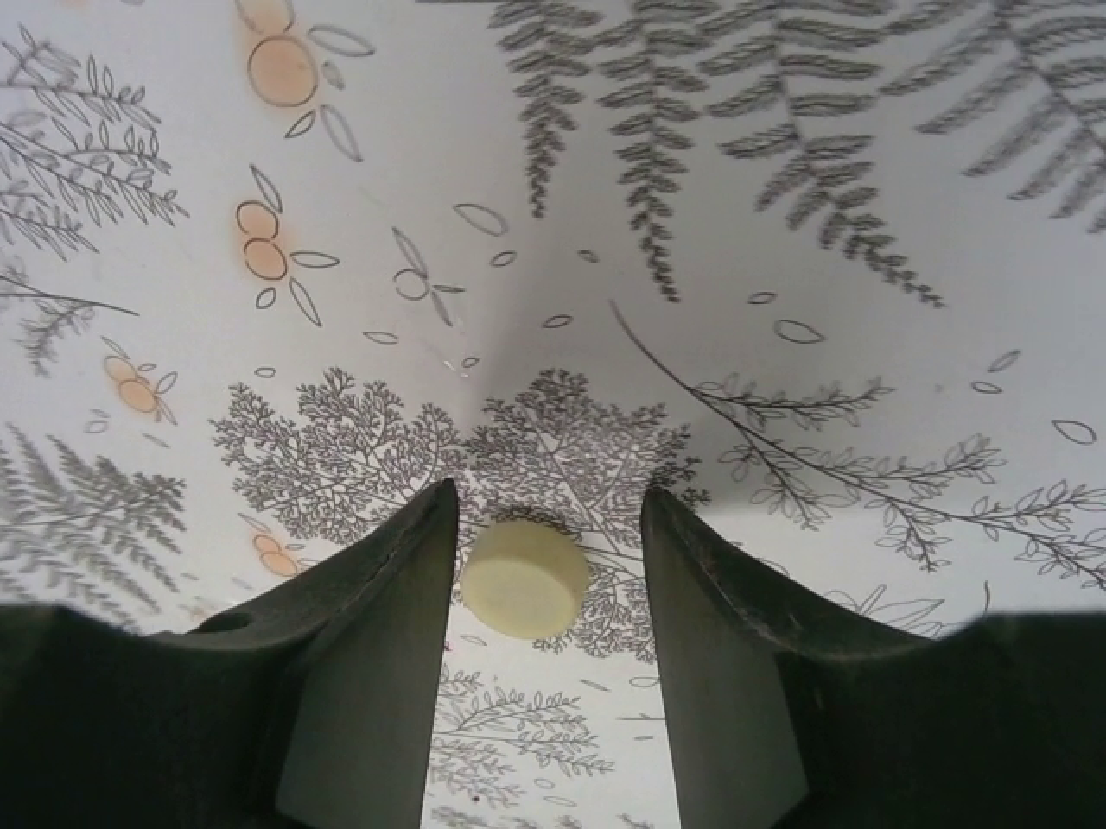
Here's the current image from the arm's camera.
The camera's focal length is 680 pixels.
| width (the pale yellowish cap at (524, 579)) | 3 cm |
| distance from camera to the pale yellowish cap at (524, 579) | 16 cm |
